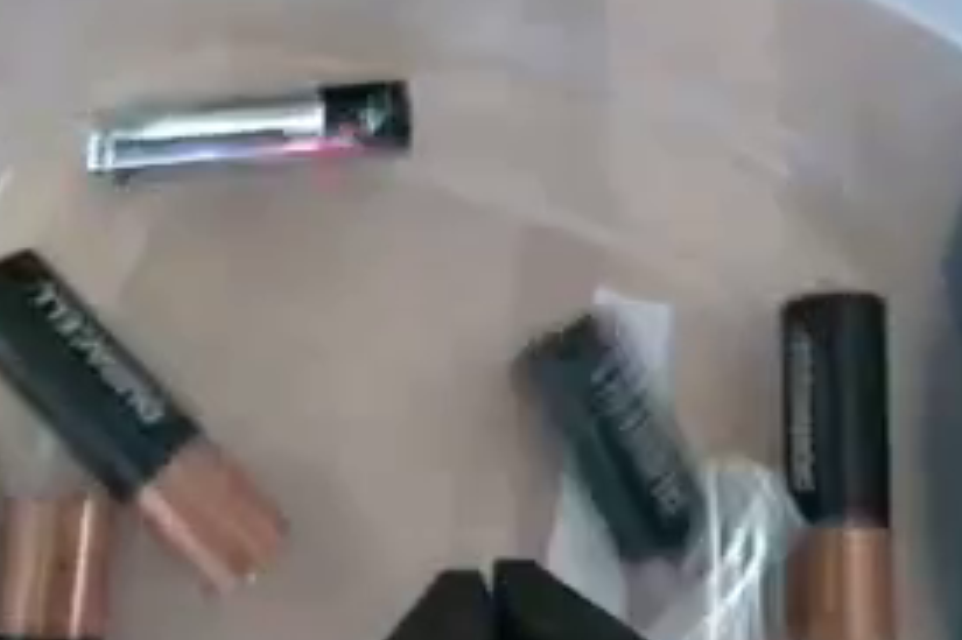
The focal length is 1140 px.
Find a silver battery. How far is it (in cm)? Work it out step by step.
Position in the image: (337, 120)
Endpoints: (87, 144), (407, 115)
Size in pixels = sqrt((407 - 87)**2 + (144 - 115)**2) = 321 px
Physical size ~ 4.6 cm
Distance = focal length * physical size / size in pixels = 1140 * 4.6 / 321 = 16.3 cm
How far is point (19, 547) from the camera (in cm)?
15.3
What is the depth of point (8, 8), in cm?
16.9
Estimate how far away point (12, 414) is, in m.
0.163
